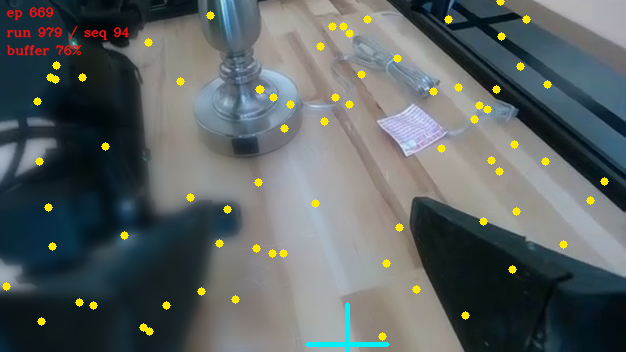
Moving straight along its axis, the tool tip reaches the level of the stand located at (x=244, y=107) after 27.7 centimeters.
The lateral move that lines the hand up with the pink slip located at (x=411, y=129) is 13.4 centimeters to the right.
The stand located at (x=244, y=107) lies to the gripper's left.
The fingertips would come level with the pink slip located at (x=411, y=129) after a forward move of 27.9 centimeters.
